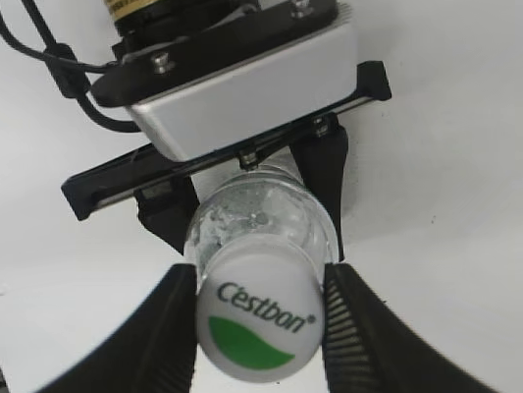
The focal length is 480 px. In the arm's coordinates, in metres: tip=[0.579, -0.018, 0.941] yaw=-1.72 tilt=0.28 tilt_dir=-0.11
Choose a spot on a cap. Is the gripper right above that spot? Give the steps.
Cap: at (256, 320)
Spot straight below the gripper: (261, 300)
Error right in the picture ≈ -0.001 m
Error up in the picture ≈ 0.001 m
Picture right, in the arm's axes = (cos(yaw), sin(yaw)) = (cos(-1.72), sin(-1.72)) = (-0.149, -0.989)
Picture up, in the arm's axes = (-sin(yaw), cos(yaw)) = (0.989, -0.149)
Move = error right × picture right + error up × picture up = -0.001 × (-0.149, -0.989) + 0.001 × (0.989, -0.149) = (0.001, 0.001) m
Goal = tip + move = (0.579, -0.018) + (0.001, 0.001) = (0.580, -0.017) m
Length of the move = √(0.001² + 0.001²) = 0.001 m
Lined up (within 0.02 m)? 0.001 < 0.02, so yes
